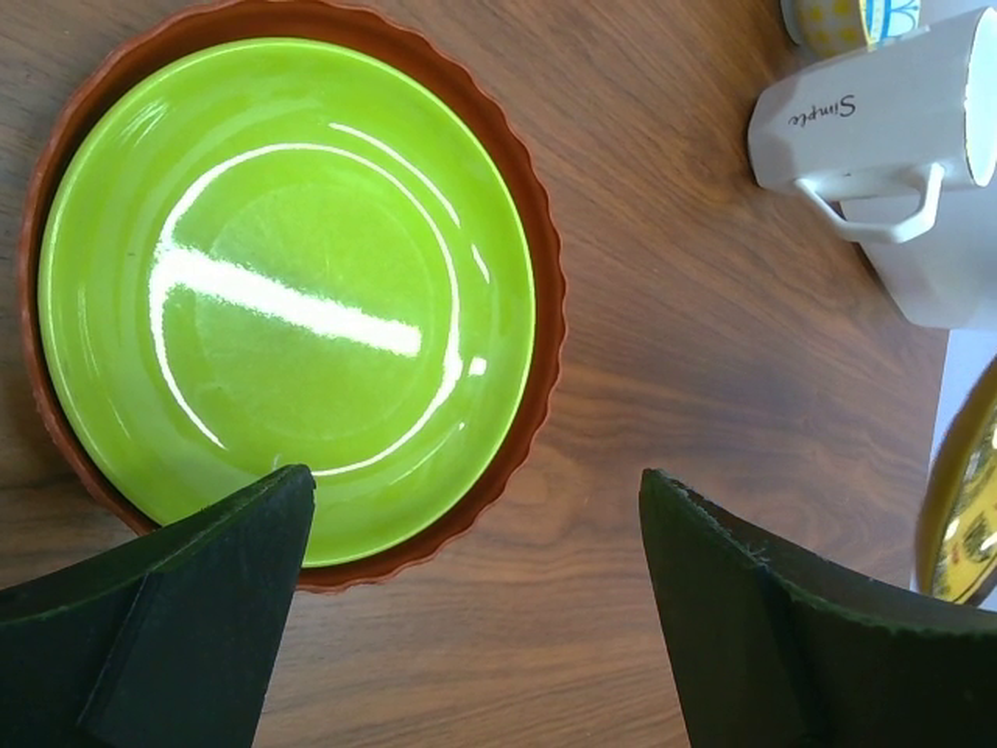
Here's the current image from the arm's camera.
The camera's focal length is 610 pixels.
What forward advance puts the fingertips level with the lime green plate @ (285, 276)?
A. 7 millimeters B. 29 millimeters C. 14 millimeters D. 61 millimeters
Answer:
D
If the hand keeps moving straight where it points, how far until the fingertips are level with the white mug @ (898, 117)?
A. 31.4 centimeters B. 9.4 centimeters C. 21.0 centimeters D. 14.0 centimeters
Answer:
C
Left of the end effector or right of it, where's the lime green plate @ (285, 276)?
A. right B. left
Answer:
B
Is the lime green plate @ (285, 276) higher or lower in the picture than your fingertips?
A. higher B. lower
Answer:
A
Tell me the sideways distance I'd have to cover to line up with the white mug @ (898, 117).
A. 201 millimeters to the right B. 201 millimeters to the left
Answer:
A
